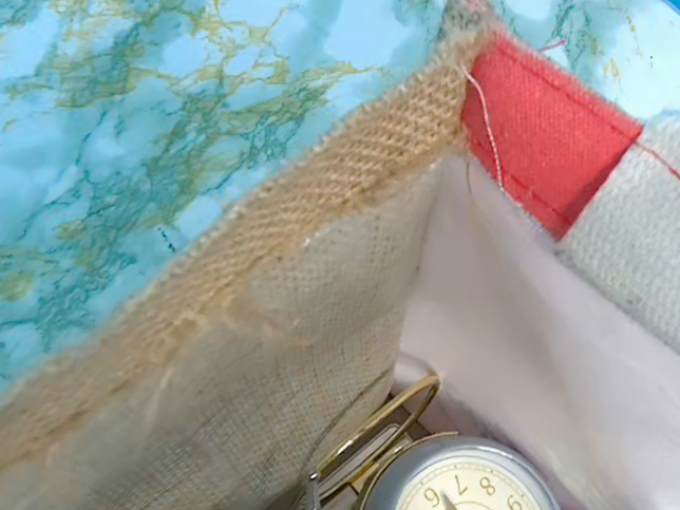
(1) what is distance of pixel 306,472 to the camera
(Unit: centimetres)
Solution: It's about 26.7 centimetres away.
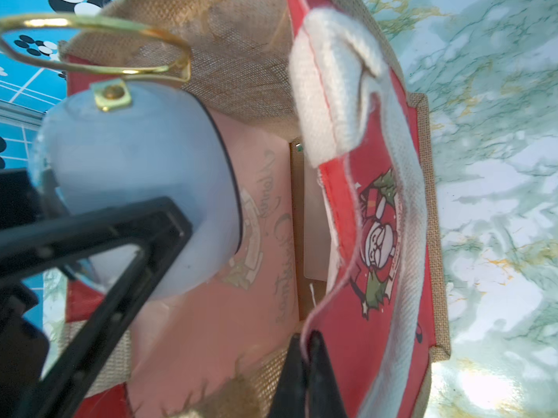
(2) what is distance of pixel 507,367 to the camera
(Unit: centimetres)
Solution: It's about 23.4 centimetres away.
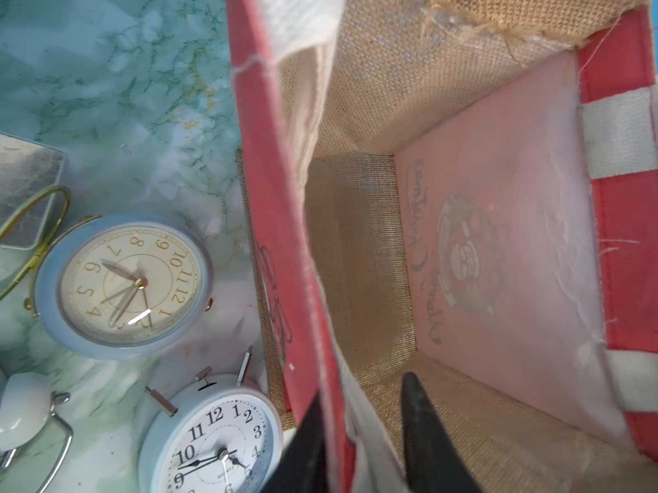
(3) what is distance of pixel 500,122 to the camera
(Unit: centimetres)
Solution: It's about 16.7 centimetres away.
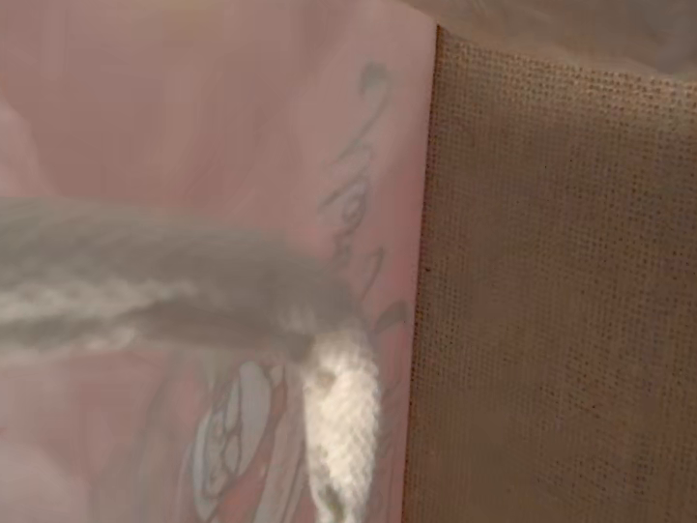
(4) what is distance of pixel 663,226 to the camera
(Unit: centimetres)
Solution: It's about 21.2 centimetres away.
